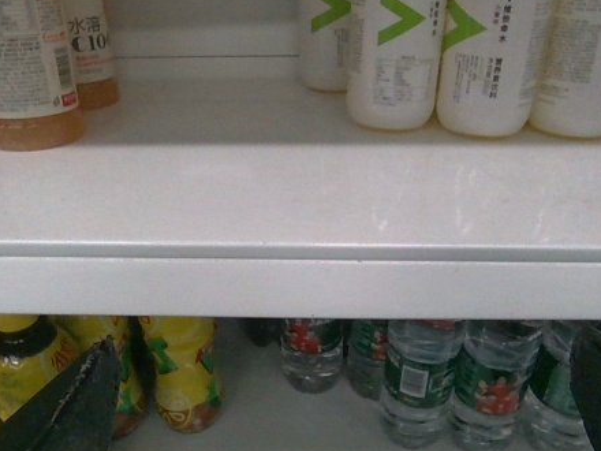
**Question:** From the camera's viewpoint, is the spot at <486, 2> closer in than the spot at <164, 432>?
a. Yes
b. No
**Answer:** a.

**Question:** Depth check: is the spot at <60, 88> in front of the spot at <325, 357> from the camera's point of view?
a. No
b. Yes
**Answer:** b.

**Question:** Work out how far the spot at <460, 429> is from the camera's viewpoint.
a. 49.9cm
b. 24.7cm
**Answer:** a.

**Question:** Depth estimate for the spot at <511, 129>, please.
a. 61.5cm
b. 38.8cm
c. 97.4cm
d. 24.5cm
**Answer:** b.

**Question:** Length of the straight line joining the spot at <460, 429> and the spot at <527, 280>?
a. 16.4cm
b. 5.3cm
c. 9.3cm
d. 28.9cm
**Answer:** d.

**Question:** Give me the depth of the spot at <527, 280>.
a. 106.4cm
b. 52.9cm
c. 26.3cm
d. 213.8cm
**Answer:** c.

